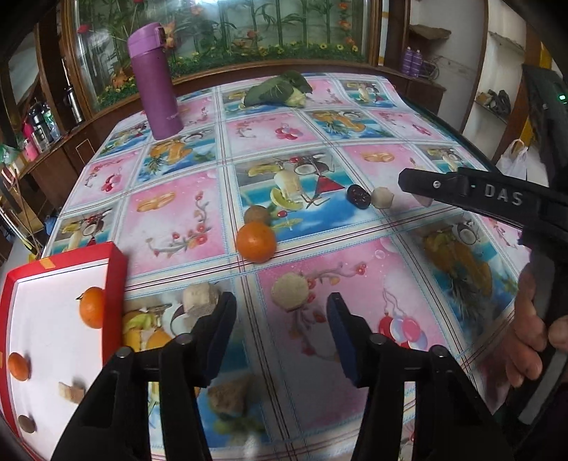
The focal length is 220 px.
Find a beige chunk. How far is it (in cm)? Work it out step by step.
Location: (290, 290)
Edges: (274, 303), (306, 279)
Span in the image = √((306 − 274)² + (303 − 279)²) = 40 px
Real span ≈ 2.6 cm
Distance = focal length × real span ÷ span in the image = 220 × 2.6 ÷ 40 = 14.3 cm
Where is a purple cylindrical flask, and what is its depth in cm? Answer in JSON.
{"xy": [164, 103], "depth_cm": 28.5}
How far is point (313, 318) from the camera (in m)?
0.147
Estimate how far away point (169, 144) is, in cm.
31.6
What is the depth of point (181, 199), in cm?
22.6
